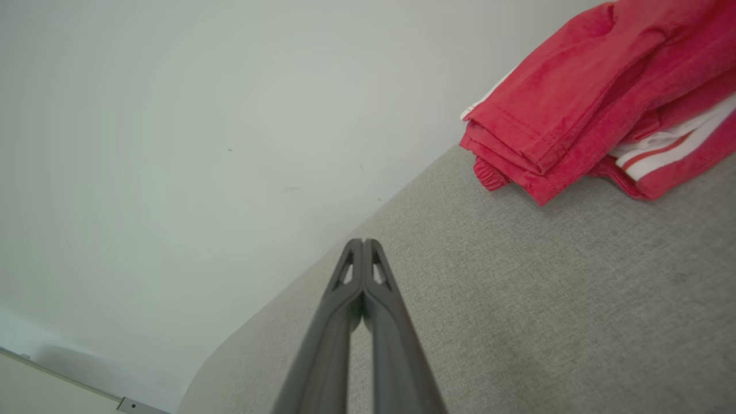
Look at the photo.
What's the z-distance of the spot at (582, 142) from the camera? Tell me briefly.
Roughly 128 mm.
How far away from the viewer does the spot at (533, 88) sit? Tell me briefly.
About 153 mm.
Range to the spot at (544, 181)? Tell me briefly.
Somewhere near 139 mm.
